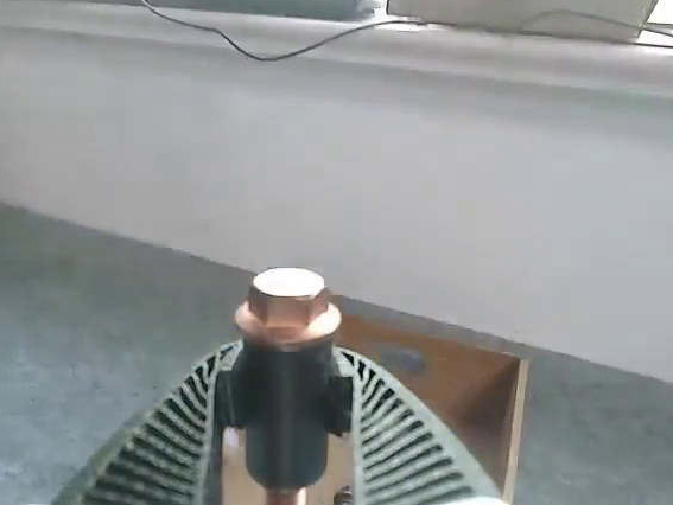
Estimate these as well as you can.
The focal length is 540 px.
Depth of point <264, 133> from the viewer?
506 millimeters
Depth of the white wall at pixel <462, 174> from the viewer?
448 millimeters
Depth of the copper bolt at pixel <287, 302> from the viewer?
109 millimeters
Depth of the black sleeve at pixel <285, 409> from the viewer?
113 millimeters
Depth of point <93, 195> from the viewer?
638 millimeters
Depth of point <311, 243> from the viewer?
541 millimeters
